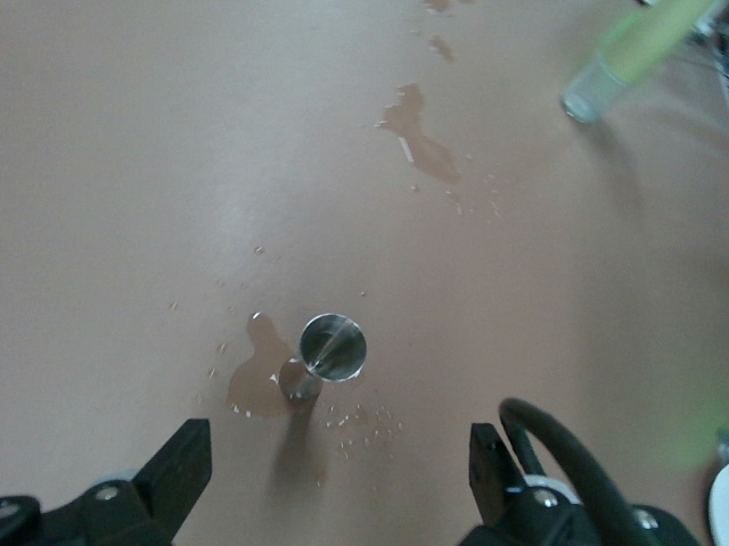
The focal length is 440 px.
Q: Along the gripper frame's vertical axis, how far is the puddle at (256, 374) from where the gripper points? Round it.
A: 4 centimetres down
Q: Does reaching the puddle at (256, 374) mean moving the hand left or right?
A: Left
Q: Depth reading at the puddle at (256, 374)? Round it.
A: ~39 centimetres
